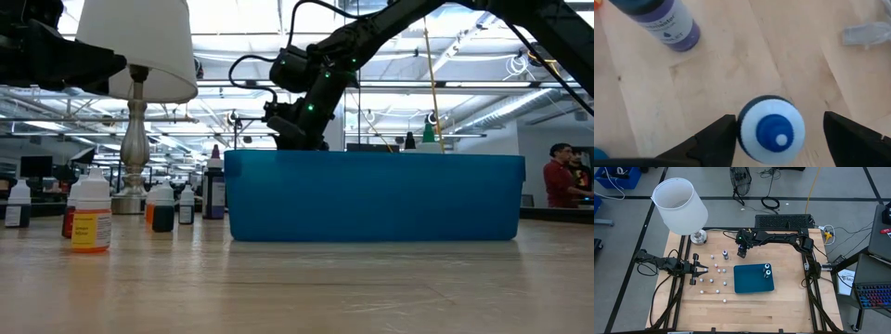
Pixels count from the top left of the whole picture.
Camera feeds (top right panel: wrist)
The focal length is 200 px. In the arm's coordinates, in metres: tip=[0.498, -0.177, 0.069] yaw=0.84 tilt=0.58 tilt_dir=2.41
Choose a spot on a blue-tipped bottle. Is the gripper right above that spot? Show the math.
Blue-tipped bottle: pixel (772, 130)
Where the gripper would land: (780, 118)
Error right in the picture ≈ -0.006 m
Error up in the picture ≈ -0.007 m
Picture right, in the arm's axes = (cos(yaw), sin(yaw)) = (cos(0.84), sin(0.84)) = (0.667, 0.745)
Picture up, in the arm's axes = (-sin(yaw), cos(yaw)) = (-0.745, 0.667)
Move = error right × picture right + error up × picture up = -0.006 × (0.667, 0.745) + (-0.007) × (-0.745, 0.667) = (0.001, -0.009) m
Target = tip + move = (0.498, -0.177) + (0.001, -0.009) = (0.499, -0.186) m
Length of the move = √(0.001² + (-0.009)²) = 0.009 m
Lined up (within 0.02 m)? 0.009 < 0.02, so yes
